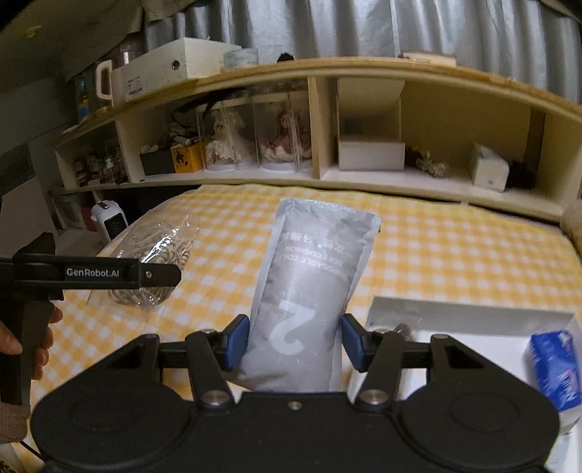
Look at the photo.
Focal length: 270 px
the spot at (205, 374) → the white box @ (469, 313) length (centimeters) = 32
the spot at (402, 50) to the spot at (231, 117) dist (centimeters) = 56
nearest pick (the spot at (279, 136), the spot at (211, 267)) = spot at (211, 267)
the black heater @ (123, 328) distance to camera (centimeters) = not in this picture
